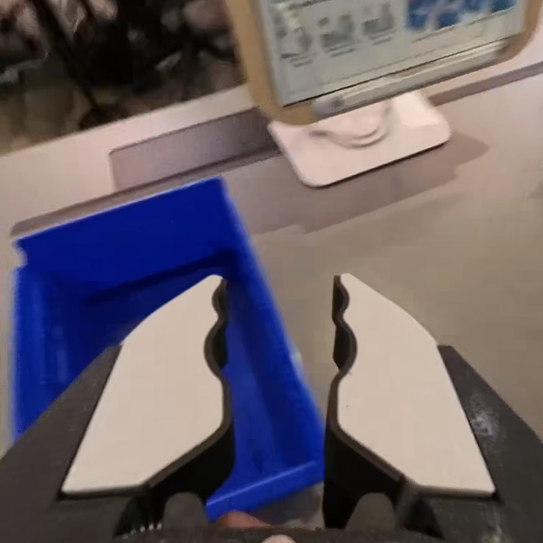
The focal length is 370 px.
- the spot at pixel (45, 316) camera depth: 13.9 inches
- farther-by the spot at pixel (102, 59) vs the spot at pixel (188, 317): 75.2 inches
- the spot at pixel (19, 123) to the spot at pixel (348, 451) straight line: 96.3 inches
- the spot at pixel (19, 123) z distance from camera: 78.5 inches
